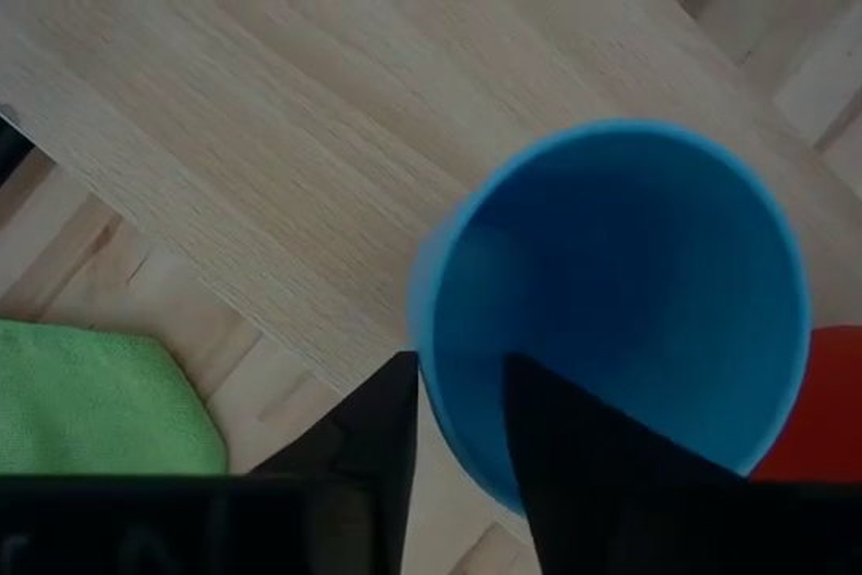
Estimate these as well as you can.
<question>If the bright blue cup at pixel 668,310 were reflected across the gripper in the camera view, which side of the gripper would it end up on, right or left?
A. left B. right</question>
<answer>A</answer>
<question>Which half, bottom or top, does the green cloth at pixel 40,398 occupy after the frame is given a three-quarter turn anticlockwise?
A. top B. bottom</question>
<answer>A</answer>
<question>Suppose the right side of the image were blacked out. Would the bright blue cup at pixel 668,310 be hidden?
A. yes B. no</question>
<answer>A</answer>
